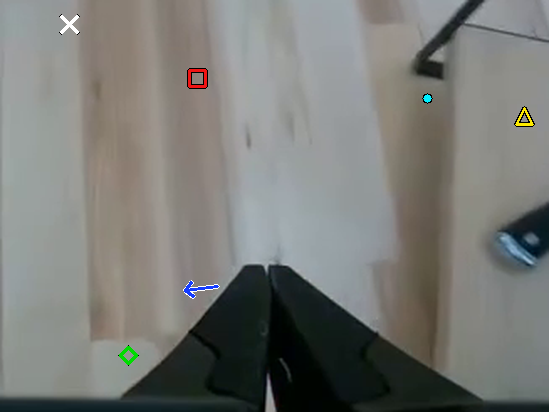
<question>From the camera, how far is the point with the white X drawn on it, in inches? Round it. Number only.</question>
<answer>12</answer>
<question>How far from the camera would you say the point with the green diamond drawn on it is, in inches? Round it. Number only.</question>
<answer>11</answer>
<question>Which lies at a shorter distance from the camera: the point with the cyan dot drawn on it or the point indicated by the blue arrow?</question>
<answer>point indicated by the blue arrow</answer>
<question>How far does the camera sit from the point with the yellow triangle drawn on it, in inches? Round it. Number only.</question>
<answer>12</answer>
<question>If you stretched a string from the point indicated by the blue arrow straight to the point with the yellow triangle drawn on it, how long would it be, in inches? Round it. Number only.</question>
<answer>8</answer>
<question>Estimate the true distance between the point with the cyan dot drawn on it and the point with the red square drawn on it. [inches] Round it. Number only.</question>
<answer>6</answer>
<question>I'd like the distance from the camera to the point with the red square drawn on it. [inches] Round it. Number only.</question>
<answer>13</answer>
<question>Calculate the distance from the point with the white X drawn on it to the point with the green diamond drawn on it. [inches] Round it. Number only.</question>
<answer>8</answer>
